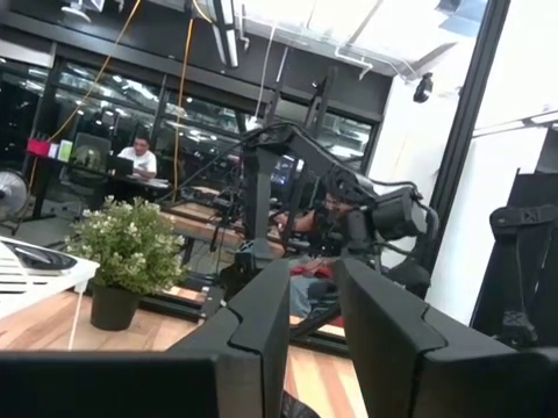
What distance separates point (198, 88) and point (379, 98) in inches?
78.83

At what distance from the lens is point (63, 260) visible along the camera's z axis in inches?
17.02

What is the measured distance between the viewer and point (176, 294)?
32.65 inches

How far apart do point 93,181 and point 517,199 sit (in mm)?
3731

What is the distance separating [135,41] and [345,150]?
2.547 metres

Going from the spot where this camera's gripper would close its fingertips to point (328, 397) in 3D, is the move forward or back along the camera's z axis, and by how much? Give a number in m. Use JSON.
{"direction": "forward", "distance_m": 0.487}

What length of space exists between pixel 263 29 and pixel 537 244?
3.259 m

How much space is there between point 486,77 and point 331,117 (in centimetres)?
360.7

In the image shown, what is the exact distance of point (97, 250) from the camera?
22.46 inches

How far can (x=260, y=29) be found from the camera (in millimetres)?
4017

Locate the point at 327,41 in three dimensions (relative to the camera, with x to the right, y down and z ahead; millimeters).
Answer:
(515, -1786, 4008)

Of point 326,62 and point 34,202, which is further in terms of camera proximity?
point 326,62

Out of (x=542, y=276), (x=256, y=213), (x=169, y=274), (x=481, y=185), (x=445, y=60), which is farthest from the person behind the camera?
(x=445, y=60)

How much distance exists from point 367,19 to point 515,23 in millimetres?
1257

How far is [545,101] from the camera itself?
2928mm

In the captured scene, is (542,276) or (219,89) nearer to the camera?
(542,276)

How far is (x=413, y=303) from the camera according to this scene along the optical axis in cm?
7.5

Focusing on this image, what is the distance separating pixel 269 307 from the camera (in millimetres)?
74

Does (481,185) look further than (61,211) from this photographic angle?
No

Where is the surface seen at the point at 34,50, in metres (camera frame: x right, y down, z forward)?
(-2.545, -1.651, 3.922)

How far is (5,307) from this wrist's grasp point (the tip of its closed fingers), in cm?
31.1

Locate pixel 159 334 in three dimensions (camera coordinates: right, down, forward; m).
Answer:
(-0.208, 0.220, 0.655)

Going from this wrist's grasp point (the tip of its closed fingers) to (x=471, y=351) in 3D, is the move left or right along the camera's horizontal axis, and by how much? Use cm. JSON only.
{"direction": "right", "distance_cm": 1.8}

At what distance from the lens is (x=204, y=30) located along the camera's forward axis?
402.7 cm

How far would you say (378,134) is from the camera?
414.2 centimetres

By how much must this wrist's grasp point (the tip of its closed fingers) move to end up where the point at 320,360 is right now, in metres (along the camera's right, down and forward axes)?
(0.069, 0.274, 0.616)

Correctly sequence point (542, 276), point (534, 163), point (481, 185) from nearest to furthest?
point (542, 276) < point (534, 163) < point (481, 185)
